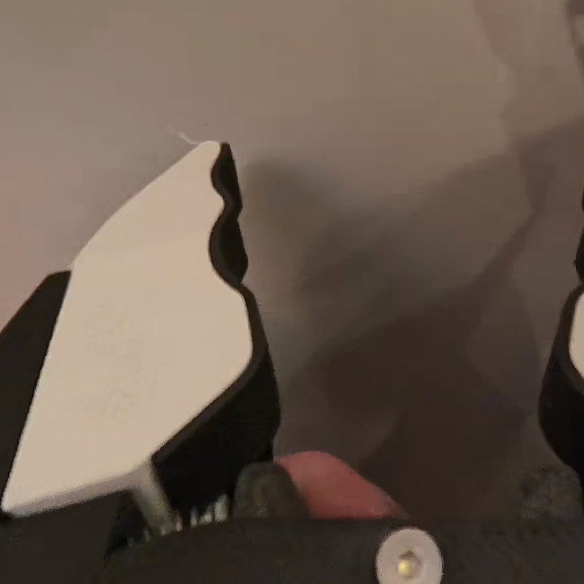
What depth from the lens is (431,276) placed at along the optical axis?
146 mm

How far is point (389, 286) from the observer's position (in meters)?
0.148

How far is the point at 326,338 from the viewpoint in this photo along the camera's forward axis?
151 mm

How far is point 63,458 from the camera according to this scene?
0.073 metres

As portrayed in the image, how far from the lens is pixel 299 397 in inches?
5.99

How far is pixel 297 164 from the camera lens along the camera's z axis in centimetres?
15.1
